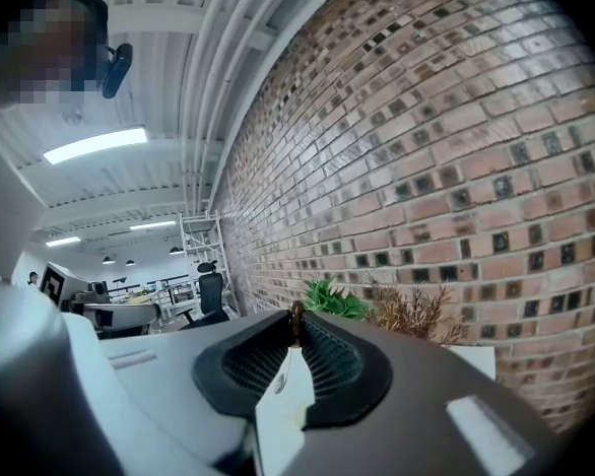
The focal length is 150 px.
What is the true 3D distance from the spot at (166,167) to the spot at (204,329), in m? 3.27 m
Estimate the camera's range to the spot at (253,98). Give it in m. 0.95 m
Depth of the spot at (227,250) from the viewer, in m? 2.19 m
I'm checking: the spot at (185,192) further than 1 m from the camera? yes
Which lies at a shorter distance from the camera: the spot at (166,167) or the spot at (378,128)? the spot at (378,128)
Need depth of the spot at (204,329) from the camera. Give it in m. 0.06 m
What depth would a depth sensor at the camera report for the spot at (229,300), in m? 2.53 m
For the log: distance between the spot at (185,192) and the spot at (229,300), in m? 2.21 m
